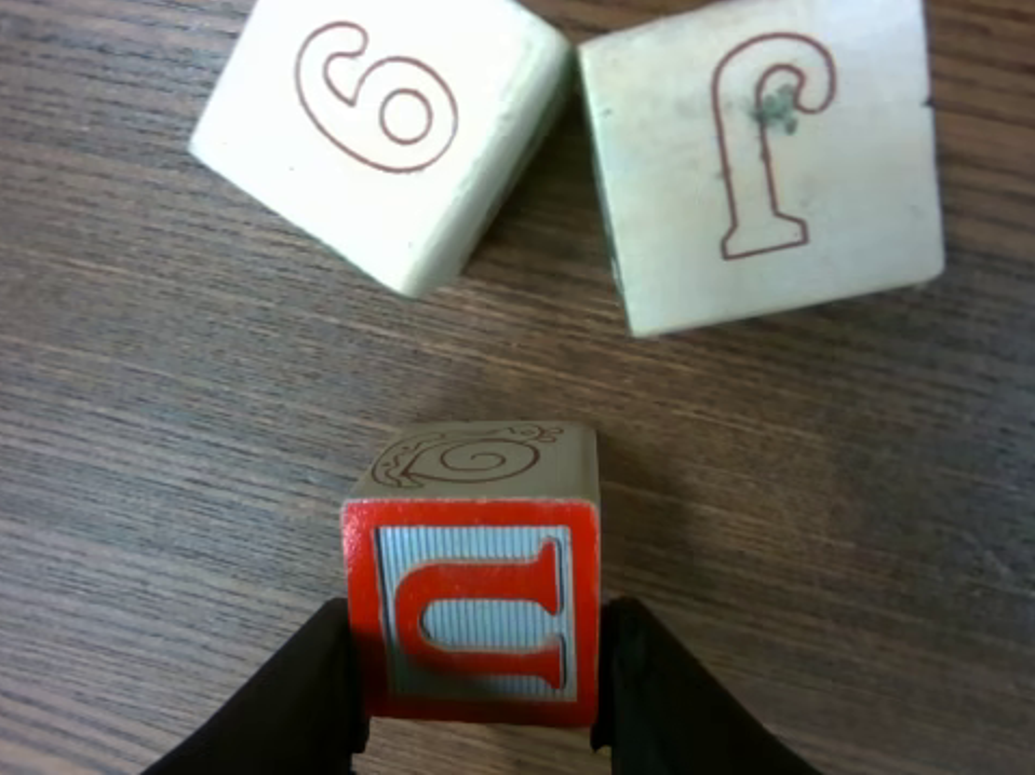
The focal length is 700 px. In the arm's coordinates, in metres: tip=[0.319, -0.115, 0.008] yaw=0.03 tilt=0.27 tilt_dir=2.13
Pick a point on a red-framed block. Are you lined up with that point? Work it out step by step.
Red-framed block: at (469, 579)
Going straight down, the gripper lands at: (480, 635)
Error right in the image ≈ 0.000 m
Error up in the image ≈ 0.014 m
Image right, in the arm's axes = (cos(yaw), sin(yaw)) = (cos(0.03), sin(0.03)) = (1.000, 0.030)
Image up, in the arm's axes = (-sin(yaw), cos(yaw)) = (-0.030, 1.000)
Move = error right · image right + error up · image up = 0.000 · (1.000, 0.030) + 0.014 · (-0.030, 1.000) = (0.000, 0.014) m
Goal = tip + move = (0.319, -0.115) + (0.000, 0.014) = (0.319, -0.101) m
Length of the move = √(0.000² + 0.014²) = 0.014 m
Lined up (within 0.02 m)? 0.014 < 0.02, so yes
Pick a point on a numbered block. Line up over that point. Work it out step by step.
Numbered block: at (383, 128)
Going straight down, the gripper lands at: (480, 635)
Error right in the image ≈ -0.009 m
Error up in the image ≈ 0.063 m
Image right, in the arm's axes = (cos(yaw), sin(yaw)) = (cos(0.03), sin(0.03)) = (1.000, 0.030)
Image up, in the arm's axes = (-sin(yaw), cos(yaw)) = (-0.030, 1.000)
Move = error right · image right + error up · image up = -0.009 · (1.000, 0.030) + 0.063 · (-0.030, 1.000) = (-0.011, 0.063) m
Goal = tip + move = (0.319, -0.115) + (-0.011, 0.063) = (0.308, -0.052) m
Length of the move = √((-0.011)² + 0.063²) = 0.064 m
Lined up before the move (within 0.02 m)? 0.064 ≥ 0.02, so no
